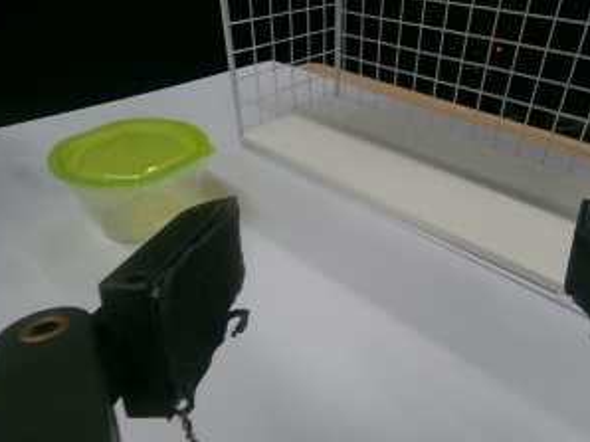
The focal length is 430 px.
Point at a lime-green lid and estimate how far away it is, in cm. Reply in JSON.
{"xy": [127, 153], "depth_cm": 31.6}
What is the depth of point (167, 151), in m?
0.319
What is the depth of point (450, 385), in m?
0.235
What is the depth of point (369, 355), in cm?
24.9
